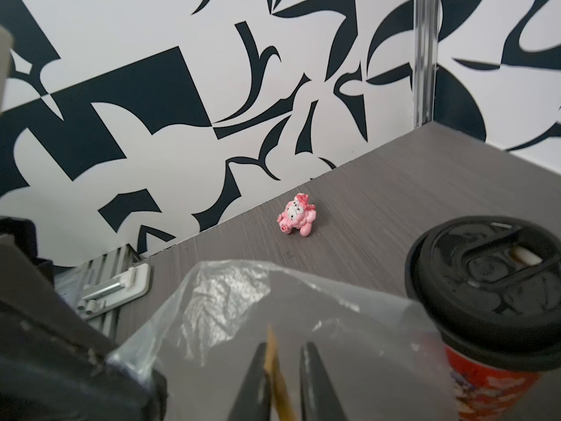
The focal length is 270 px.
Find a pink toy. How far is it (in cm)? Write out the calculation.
Position in the image: (298, 213)
Edges: (291, 231), (305, 194)
Size in the image = sqrt((305 - 291)**2 + (231 - 194)**2) = 40 px
Actual size ~ 6.4 cm
Distance = focal length * actual size / size in the image = 270 * 6.4 / 40 = 43.2 cm
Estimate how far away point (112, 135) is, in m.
0.480
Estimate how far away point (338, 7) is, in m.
0.505
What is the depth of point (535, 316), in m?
0.126
